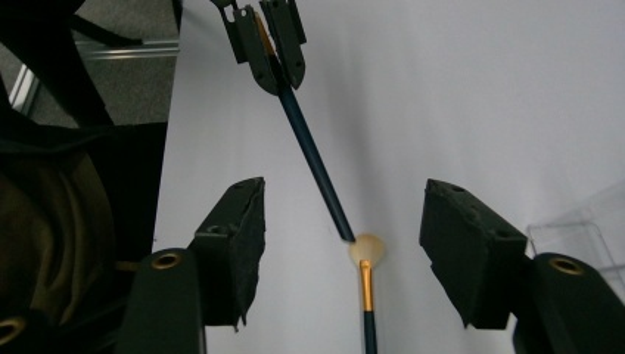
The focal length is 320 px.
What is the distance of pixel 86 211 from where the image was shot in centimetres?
34.9

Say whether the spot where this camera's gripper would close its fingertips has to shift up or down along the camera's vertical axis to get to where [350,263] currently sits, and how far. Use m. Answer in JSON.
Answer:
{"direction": "down", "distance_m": 0.059}

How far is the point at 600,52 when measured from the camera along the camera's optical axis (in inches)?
12.96

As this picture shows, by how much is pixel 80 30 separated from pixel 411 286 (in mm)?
1299

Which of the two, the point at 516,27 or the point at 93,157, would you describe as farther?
the point at 93,157

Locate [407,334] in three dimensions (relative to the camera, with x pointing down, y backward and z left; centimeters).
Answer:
(10.9, -22.1, -6.6)

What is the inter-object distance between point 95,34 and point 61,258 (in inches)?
42.16

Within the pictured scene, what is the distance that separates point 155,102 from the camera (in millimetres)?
1043

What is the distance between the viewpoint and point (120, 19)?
4.004 ft

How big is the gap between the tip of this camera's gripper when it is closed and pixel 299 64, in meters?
0.079

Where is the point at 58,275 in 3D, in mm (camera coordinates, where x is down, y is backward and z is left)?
(93, -303, 242)

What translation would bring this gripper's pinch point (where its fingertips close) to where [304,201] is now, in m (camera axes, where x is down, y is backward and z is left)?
(0.013, -0.152, 0.015)

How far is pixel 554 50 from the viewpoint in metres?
0.331

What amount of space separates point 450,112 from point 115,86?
3.750 feet

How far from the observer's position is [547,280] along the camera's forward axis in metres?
0.061

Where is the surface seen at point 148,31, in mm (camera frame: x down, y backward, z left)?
(-541, -1184, 610)

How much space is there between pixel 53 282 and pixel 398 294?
12.36 inches

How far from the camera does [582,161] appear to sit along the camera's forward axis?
0.907ft

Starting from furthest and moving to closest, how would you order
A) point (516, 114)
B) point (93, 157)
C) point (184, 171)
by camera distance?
point (93, 157)
point (516, 114)
point (184, 171)

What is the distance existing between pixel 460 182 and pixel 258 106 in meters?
0.193

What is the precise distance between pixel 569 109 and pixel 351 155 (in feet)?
0.701

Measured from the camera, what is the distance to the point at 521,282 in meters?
0.069

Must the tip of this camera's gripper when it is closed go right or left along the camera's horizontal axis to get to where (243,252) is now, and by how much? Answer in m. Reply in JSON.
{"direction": "left", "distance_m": 0.025}

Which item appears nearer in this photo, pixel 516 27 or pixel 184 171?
pixel 184 171

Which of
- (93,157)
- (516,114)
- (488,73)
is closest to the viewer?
(516,114)

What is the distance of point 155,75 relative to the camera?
109.0cm

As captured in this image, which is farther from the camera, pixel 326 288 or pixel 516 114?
pixel 516 114
